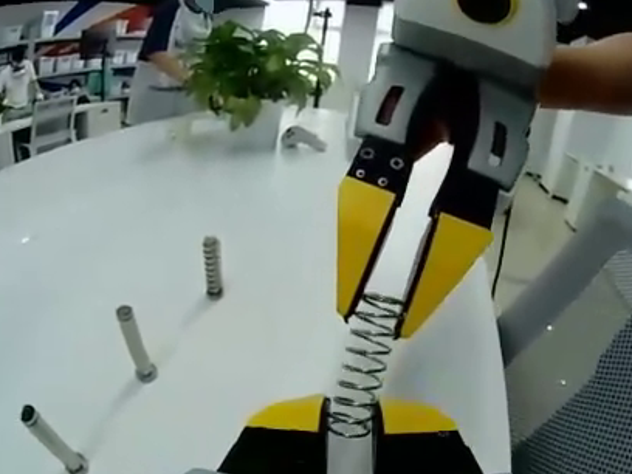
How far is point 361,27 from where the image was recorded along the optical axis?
4328 millimetres

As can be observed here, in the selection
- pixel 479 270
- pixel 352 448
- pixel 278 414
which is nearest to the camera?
pixel 278 414

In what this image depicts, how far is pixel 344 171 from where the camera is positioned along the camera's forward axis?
0.675 metres

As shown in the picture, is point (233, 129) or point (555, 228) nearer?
point (233, 129)

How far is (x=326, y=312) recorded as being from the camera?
0.894 ft

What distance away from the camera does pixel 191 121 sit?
2.493ft

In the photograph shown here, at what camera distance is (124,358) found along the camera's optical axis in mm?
201

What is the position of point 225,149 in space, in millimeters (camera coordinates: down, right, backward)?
(-217, -230, -780)

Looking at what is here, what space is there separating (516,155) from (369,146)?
0.212 feet

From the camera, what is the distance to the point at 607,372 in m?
0.151

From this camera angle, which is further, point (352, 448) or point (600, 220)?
point (600, 220)

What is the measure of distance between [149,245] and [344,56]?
16.817 feet

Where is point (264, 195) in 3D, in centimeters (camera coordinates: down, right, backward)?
(-6.3, -8.1, -50.3)

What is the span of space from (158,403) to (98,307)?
126 millimetres

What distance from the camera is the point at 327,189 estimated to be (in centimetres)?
55.5

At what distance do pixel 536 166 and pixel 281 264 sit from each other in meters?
5.407

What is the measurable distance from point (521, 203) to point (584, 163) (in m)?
1.008

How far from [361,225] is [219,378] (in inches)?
6.13

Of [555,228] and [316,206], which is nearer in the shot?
[316,206]

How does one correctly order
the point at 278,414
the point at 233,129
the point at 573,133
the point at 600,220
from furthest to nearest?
the point at 573,133, the point at 233,129, the point at 600,220, the point at 278,414

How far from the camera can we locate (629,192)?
2.001m

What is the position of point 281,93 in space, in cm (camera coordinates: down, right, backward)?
(-34.2, -9.1, -73.3)

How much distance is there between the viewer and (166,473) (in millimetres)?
132
